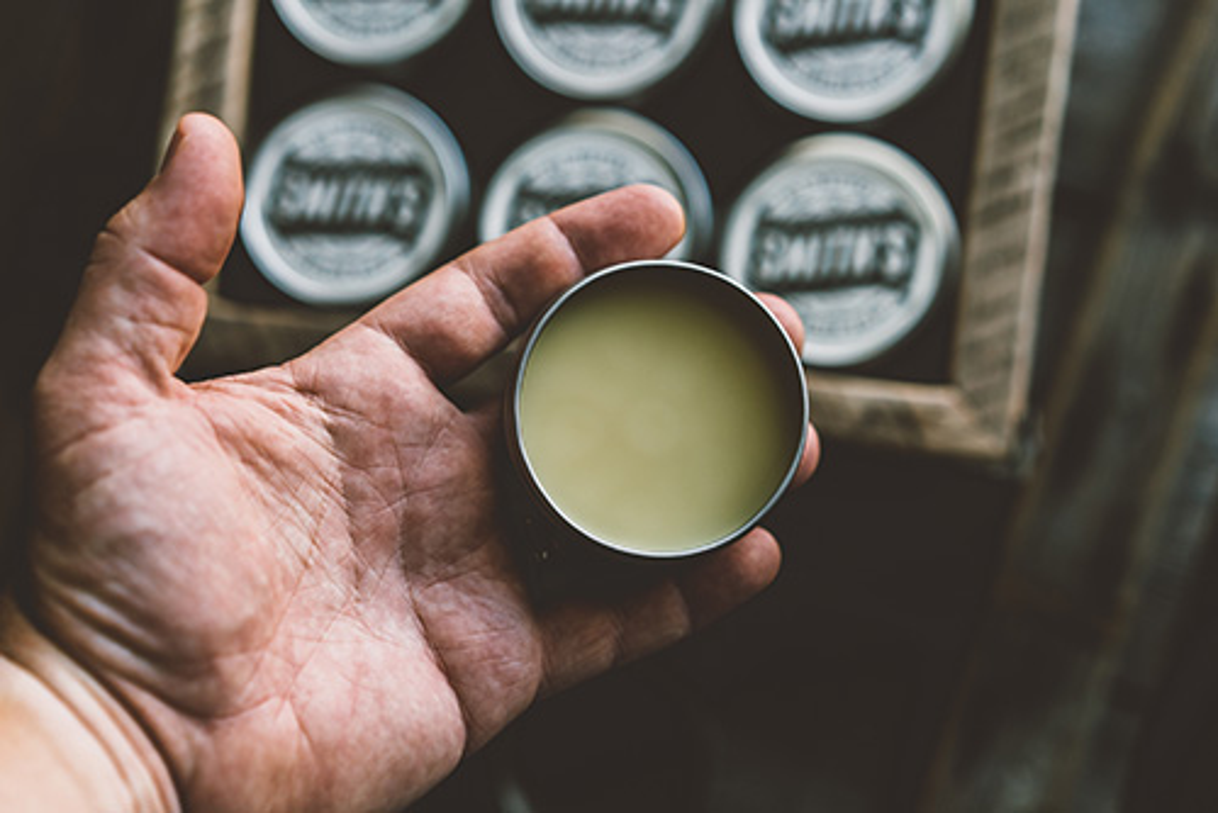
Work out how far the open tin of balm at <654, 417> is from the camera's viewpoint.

29.6 cm

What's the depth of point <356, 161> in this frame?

37.4 cm

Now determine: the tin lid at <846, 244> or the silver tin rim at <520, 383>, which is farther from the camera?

The tin lid

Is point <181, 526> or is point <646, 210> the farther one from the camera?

Point <646, 210>

